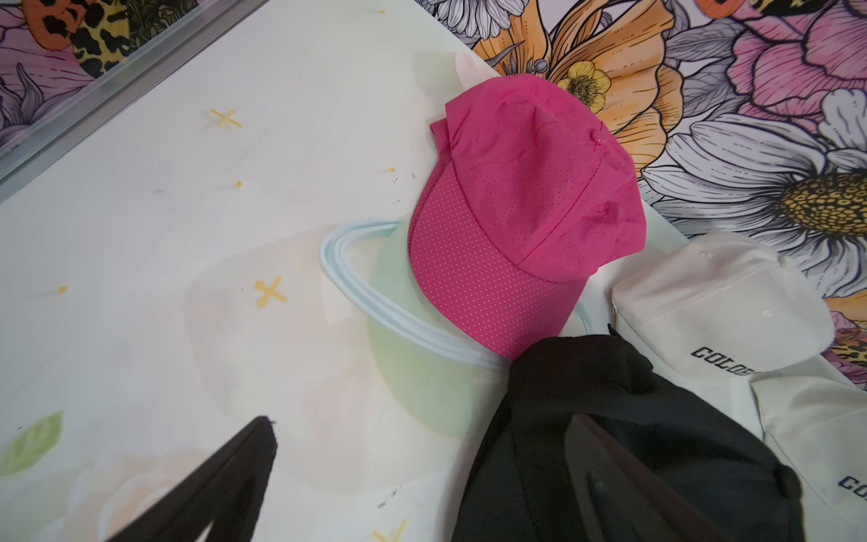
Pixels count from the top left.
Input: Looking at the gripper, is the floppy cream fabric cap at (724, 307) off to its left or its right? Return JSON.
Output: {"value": "right"}
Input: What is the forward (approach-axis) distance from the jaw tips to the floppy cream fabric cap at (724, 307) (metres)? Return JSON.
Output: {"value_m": 0.166}
